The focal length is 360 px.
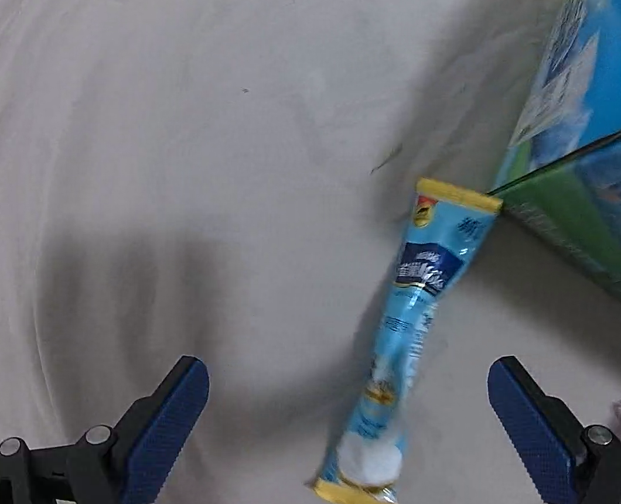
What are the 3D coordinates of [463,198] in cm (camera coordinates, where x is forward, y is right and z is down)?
(15.3, 7.0, -2.5)

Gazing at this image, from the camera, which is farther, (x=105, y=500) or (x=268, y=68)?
(x=268, y=68)

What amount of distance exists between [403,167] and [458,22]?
11.1 cm

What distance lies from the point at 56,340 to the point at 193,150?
0.138 meters

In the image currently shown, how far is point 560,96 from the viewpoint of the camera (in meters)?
0.113

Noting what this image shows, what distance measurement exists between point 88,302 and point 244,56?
16.0cm

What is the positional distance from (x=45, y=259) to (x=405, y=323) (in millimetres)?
204

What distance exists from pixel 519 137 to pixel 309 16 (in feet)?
0.450

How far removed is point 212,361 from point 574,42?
0.787 ft

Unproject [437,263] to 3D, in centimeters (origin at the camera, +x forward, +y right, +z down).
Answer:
(15.2, 5.6, 0.5)

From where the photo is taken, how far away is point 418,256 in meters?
0.156

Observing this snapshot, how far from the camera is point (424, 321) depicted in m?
0.153

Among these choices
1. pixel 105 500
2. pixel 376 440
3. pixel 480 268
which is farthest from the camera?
pixel 480 268

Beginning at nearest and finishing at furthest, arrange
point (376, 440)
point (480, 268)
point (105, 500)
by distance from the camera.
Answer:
point (105, 500)
point (376, 440)
point (480, 268)

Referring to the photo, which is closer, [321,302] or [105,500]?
[105,500]

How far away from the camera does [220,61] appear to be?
0.177 metres

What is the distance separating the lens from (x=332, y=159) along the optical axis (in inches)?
6.78

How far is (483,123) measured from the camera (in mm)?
172

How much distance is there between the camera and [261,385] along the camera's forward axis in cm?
16.6

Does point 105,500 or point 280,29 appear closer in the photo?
point 105,500

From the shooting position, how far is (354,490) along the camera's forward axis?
146 millimetres

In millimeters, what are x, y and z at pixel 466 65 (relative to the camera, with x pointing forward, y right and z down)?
(174, 89, -110)

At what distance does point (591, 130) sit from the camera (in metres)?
0.079
